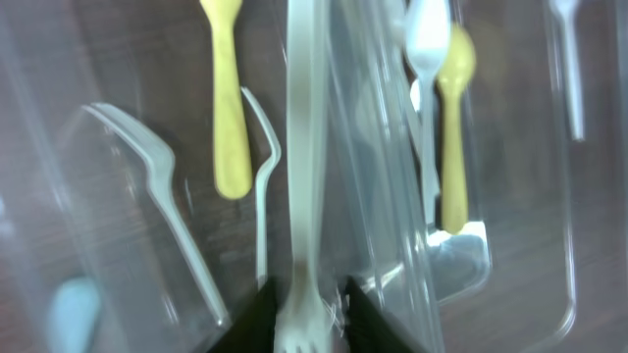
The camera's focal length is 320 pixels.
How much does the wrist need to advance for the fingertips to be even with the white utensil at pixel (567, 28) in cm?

22.8 centimeters

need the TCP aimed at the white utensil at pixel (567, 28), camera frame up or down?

up

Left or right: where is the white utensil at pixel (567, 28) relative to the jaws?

right

